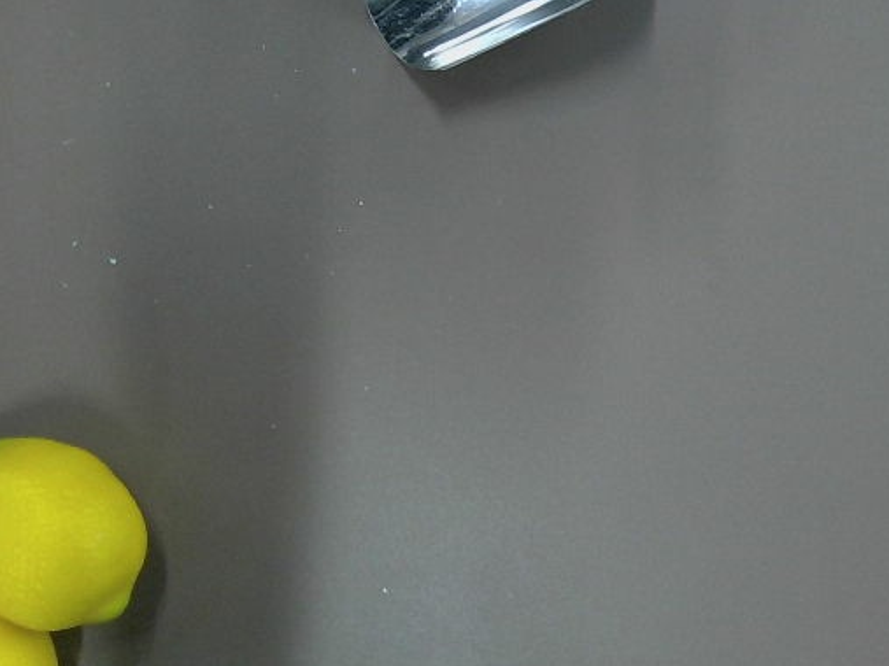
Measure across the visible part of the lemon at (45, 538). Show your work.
Actual size ≈ 7.4 cm
Endpoints: (45, 440), (45, 630)
Size in the image = 630 − 440 = 190 px
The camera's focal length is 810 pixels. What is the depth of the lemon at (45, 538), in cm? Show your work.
Distance = focal length × actual size / size in the image = 810 × 7.4 / 190 = 31.5 cm
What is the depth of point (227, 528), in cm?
37.6
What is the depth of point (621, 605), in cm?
37.8
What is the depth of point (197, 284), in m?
0.379
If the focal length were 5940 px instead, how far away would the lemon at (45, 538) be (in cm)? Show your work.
Distance = focal length × actual size / size in the image = 5940 × 7.4 / 190 = 231.3 cm
